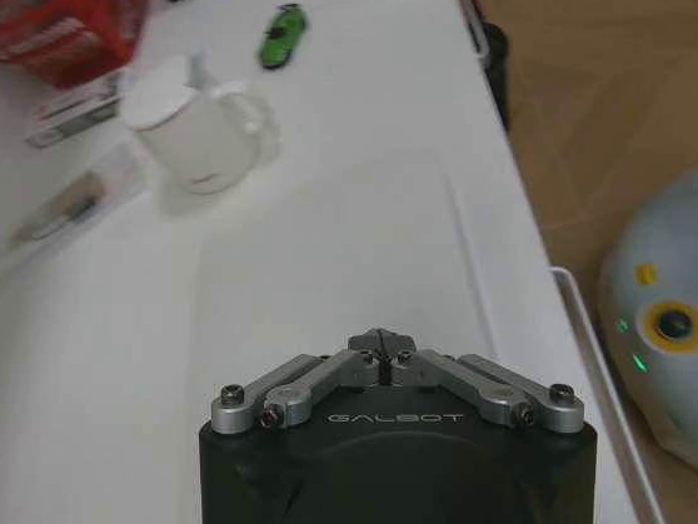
Question: how wide would u say the white mug is
Answer: ~0.103 meters

Question: Which sits closer to the camera, the small green toy car or the white mug, in this frame?
Answer: the white mug

Question: Calculate the distance from the laptop lid to the white mug.
Answer: ~0.157 meters

